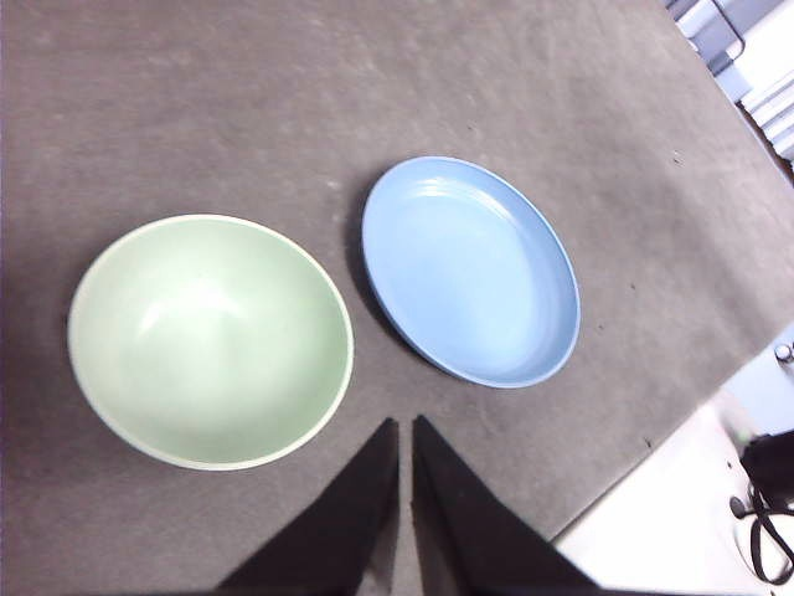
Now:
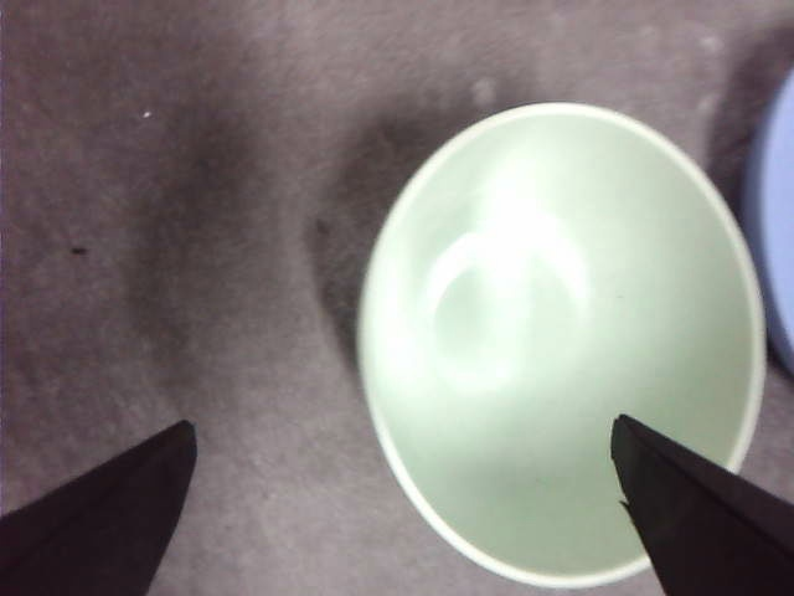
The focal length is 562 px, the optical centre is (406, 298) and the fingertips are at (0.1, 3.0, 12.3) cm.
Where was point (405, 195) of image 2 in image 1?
[91, 270]
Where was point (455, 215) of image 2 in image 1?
[144, 288]
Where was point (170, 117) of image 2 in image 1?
out of view
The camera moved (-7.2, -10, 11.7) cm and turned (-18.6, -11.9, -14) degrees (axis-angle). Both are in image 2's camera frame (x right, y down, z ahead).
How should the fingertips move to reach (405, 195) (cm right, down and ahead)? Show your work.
Match in image 1: (91, 270)
Lens distortion: small
With the camera's turn undone = (91, 270) rotated by (18.6, 11.9, 14) degrees = (247, 26)
Shift in y = 26 - 195 = -169 px
Pixels from centre = 26 - 298 = -272 px
Depth = (focal length · move down - pixels from centre · move ahead) / shift = (562 · (-10) - (-272) · 11.7) / (-169) = (-5620 - (-3182.4)) / (-169) = -2437.6 / (-169) = 14.4 cm
Right of the camera = (x - centre x) · depth / focal length = (405 - 406) · 14.4 / 562 = 0.0 cm
Down from the camera = (y - centre y) · depth / focal length = (195 - 298) · 14.4 / 562 = -2.6 cm
Offset = (right, down, depth) - fingertips = (0.0, -2.6, 14.4) - (0.1, 3.0, 12.3) = (-0.1, -5.6, 2.1) cm
Would closing now pinch that exact spot? no
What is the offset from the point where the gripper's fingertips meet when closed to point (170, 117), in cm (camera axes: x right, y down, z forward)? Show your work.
Match in image 1: out of view, so can't triangulate
Estimated depth ≈ 18.0 cm
Right of the camera = (x - centre x) · depth / focal length = (170 - 406) · 18.0 / 562 = -7.6 cm
Down from the camera = (y - centre y) · depth / focal length = (117 - 298) · 18.0 / 562 = -5.8 cm
Offset = (right, down, depth) - fingertips = (-7.6, -5.8, 18.0) - (0.1, 3.0, 12.3) = (-7.7, -8.8, 5.7) cm
Would closing now pinch that exact spot? no
